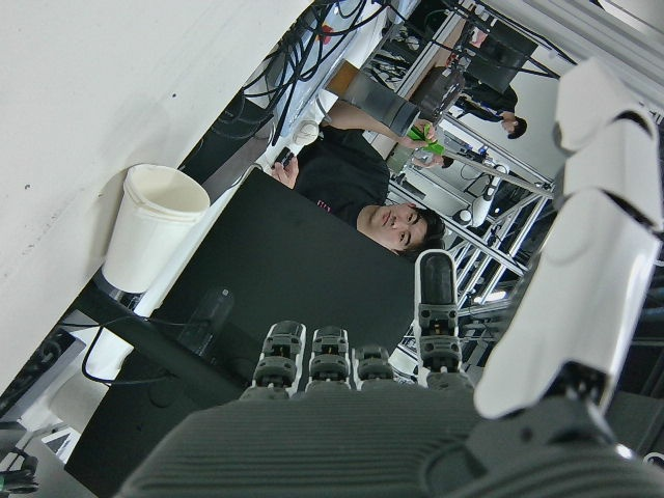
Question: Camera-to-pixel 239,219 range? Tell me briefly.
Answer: 70 centimetres or so.

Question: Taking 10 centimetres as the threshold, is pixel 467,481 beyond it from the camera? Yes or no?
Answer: No

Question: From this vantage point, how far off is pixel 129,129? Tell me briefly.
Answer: Approximately 41 centimetres.

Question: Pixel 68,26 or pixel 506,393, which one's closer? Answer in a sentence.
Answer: The nearer one is pixel 506,393.

